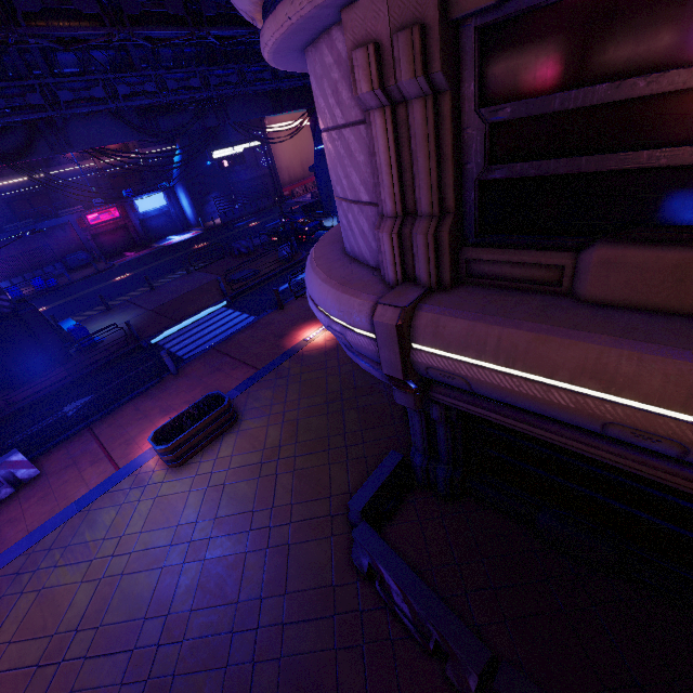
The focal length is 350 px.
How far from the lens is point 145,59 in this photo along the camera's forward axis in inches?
741

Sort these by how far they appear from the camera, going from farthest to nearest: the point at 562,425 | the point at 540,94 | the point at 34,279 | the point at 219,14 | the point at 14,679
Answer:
1. the point at 34,279
2. the point at 219,14
3. the point at 14,679
4. the point at 562,425
5. the point at 540,94

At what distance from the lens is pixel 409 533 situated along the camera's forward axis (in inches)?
262

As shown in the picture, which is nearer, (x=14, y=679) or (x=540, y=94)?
(x=540, y=94)

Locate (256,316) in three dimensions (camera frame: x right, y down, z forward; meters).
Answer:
(-4.41, -1.45, 16.91)

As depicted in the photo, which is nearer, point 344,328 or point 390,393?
point 344,328

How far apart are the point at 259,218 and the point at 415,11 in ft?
128

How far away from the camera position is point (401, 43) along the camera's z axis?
326cm

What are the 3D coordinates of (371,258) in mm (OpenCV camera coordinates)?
(411, -1426, 5598)

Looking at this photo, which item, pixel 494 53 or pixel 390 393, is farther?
pixel 390 393

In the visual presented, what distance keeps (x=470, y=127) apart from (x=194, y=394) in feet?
37.4

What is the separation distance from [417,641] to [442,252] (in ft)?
18.9

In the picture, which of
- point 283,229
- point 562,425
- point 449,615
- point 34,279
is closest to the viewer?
point 562,425

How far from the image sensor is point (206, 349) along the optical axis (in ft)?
48.2

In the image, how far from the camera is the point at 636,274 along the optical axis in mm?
3205

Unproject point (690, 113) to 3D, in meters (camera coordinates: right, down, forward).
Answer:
(2.72, -1.85, 2.75)

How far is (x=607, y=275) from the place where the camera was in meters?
3.36

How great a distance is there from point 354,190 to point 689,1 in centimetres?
357

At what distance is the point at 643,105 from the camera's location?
114 inches

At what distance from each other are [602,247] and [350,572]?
632cm

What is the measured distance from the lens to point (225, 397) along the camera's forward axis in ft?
33.4

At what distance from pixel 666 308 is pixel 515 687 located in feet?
14.9

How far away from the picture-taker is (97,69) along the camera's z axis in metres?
17.7
